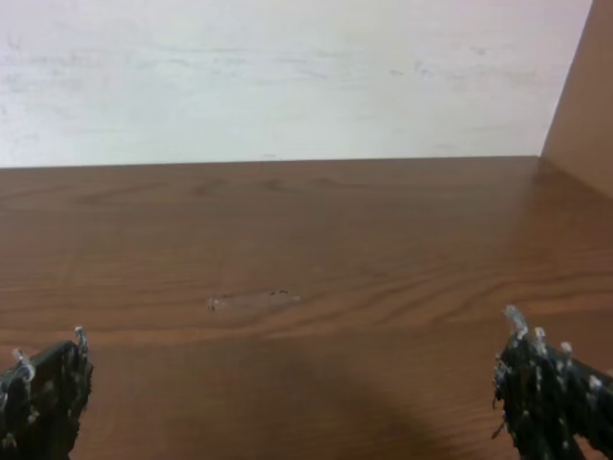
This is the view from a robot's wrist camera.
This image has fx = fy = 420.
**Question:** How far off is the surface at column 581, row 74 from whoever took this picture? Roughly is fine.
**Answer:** Around 62 cm

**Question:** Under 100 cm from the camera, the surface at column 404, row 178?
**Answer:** Yes

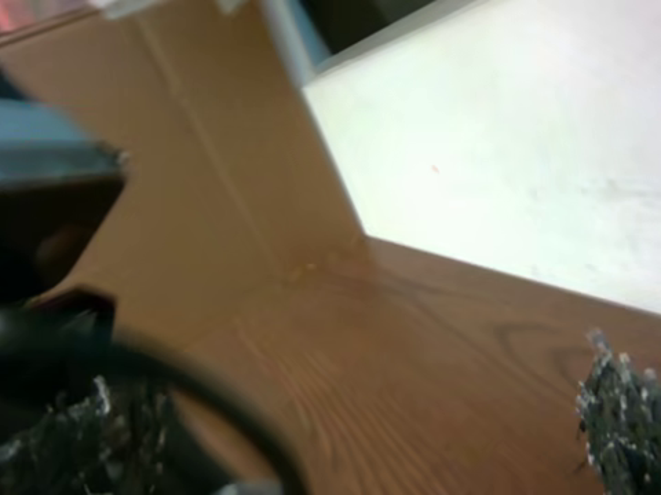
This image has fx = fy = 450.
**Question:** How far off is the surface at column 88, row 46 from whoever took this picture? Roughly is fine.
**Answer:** Around 78 cm

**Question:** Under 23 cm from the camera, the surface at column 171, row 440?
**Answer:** Yes

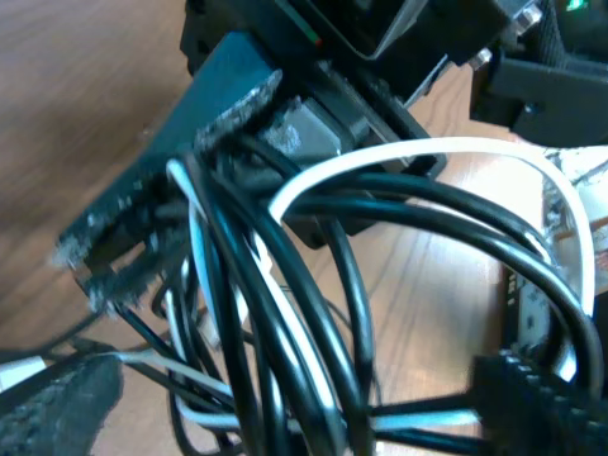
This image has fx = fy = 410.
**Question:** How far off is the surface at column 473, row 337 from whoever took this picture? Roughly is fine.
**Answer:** Around 44 cm

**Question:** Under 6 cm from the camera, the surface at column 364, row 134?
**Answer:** No

